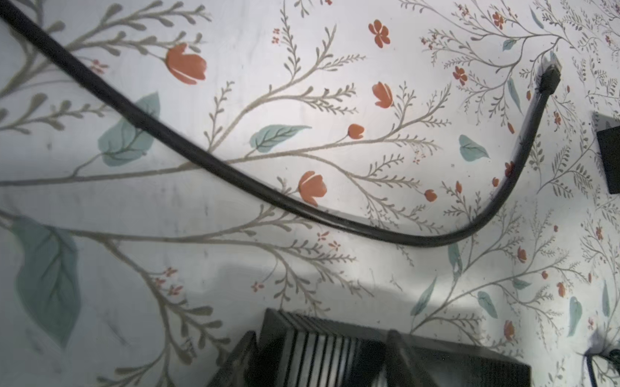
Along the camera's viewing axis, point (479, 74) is 19.7 centimetres out.
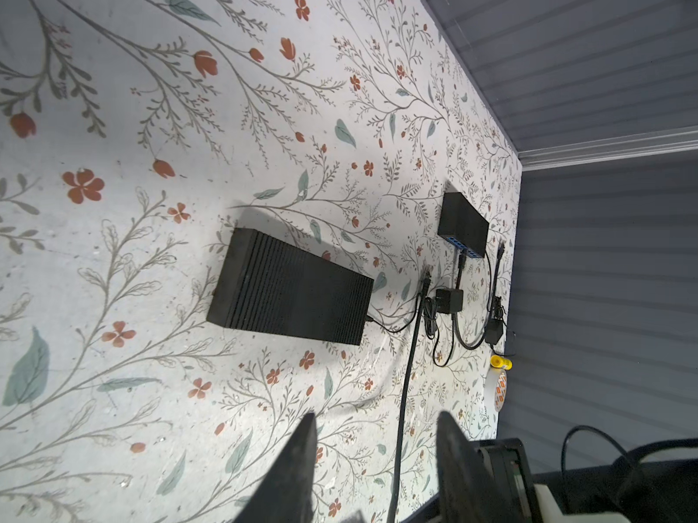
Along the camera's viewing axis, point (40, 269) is 16.3 centimetres out.
